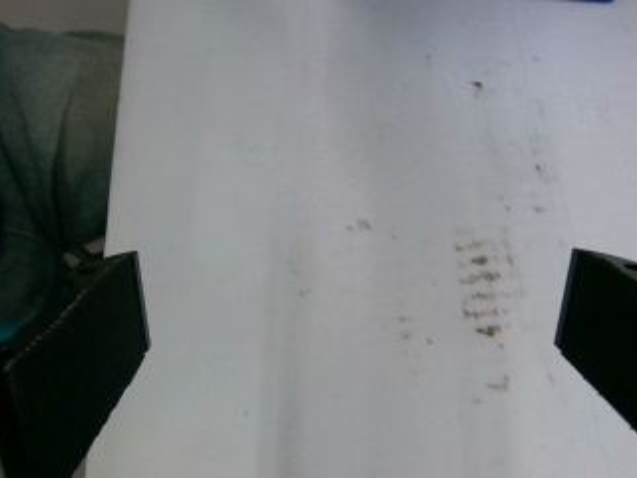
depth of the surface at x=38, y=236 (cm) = 36.9
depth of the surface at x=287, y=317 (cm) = 26.3
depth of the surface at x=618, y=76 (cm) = 34.3
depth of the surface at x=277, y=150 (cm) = 29.2
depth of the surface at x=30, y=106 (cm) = 36.1
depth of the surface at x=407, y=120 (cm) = 30.9
